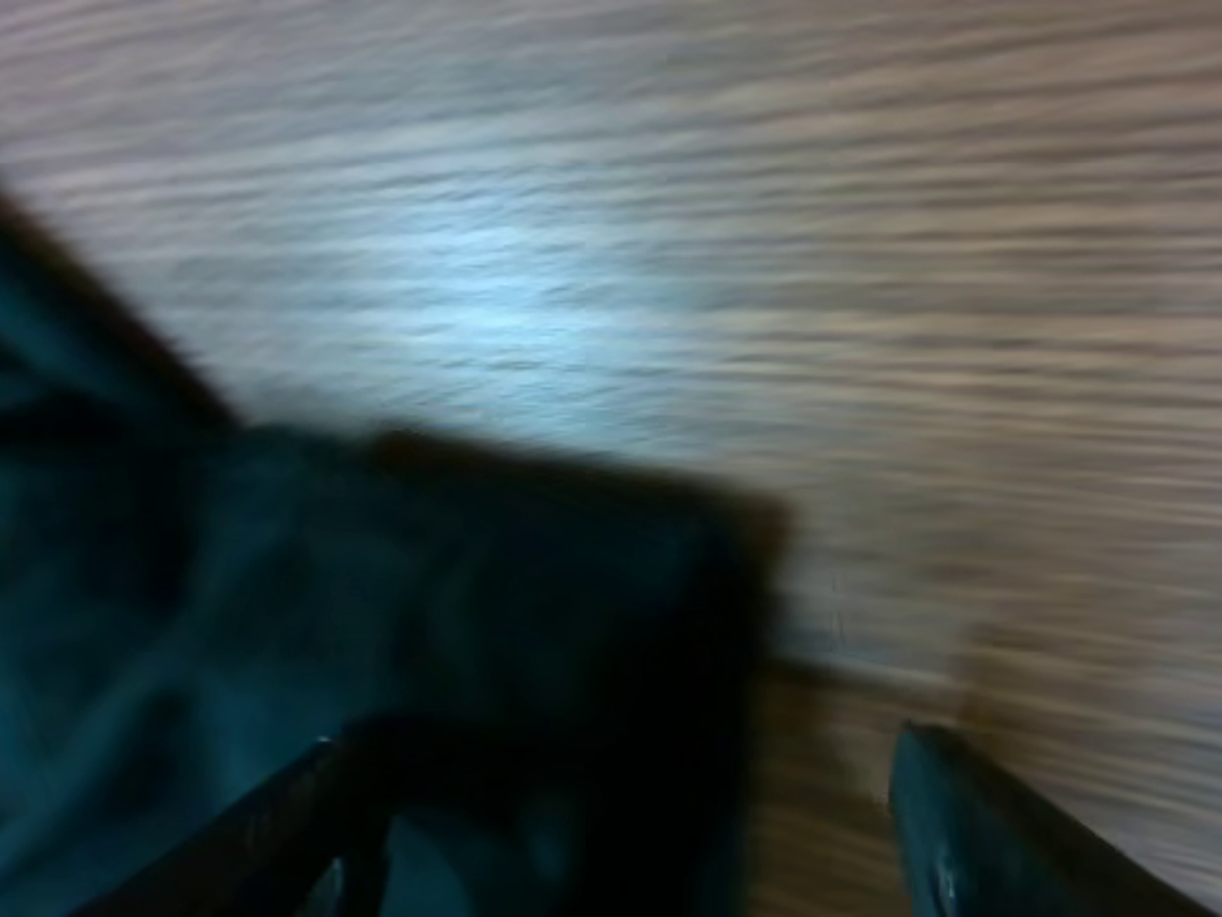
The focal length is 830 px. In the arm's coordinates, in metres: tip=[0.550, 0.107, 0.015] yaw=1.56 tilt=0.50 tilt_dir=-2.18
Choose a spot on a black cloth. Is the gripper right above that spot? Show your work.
Black cloth: at (314, 663)
Going straight down, the gripper lands at: (716, 694)
Gap right in the picture ≈ -0.062 m
Gap up in the picture ≈ -0.003 m
Picture right, in the arm's axes = (cos(yaw), sin(yaw)) = (cos(1.56), sin(1.56)) = (0.011, 1.000)
Picture up, in the arm's axes = (-sin(yaw), cos(yaw)) = (-1.000, 0.011)
Move = gap right × picture right + gap up × picture up = -0.062 × (0.011, 1.000) + (-0.003) × (-1.000, 0.011) = (0.002, -0.062) m
Target = tip + move = (0.550, 0.107) + (0.002, -0.062) = (0.552, 0.045) m
Length of the move = √(0.002² + (-0.062)²) = 0.062 m
Lined up (within 0.02 m)? 0.062 ≥ 0.02, so no
